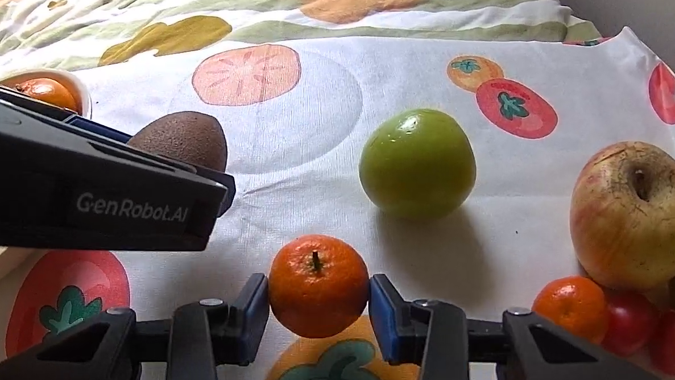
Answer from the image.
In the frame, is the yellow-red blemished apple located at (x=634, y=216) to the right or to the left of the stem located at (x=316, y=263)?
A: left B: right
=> B: right
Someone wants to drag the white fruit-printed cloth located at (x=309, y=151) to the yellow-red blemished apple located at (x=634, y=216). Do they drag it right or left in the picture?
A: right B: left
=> A: right
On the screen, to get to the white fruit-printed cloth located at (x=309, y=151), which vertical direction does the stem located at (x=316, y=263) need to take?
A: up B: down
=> A: up
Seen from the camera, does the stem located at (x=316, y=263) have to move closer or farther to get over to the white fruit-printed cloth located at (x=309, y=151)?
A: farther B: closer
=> A: farther
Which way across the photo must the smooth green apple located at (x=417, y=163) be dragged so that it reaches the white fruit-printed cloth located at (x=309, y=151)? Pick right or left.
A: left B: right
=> A: left
